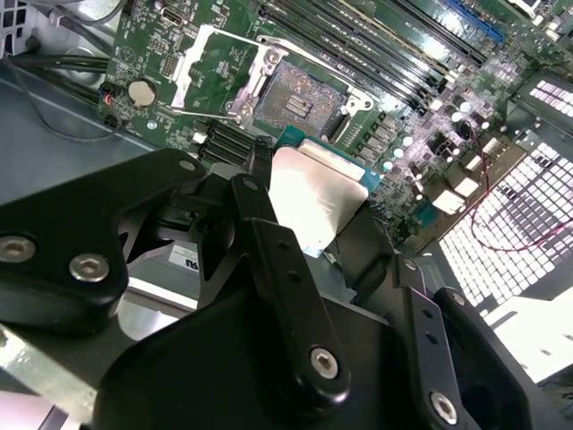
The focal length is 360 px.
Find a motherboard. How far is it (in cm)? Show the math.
Position in the image: (403, 84)
Opposite edges: (106, 121), (503, 121)
Span in the image = 503 − 106 = 397 px
True span ≈ 32.3 cm
Distance from the camera = focal length × true span ÷ span in the image = 360 × 32.3 ÷ 397 = 29.3 cm
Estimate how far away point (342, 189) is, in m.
0.15
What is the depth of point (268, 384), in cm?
6.2
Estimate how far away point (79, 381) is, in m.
0.06
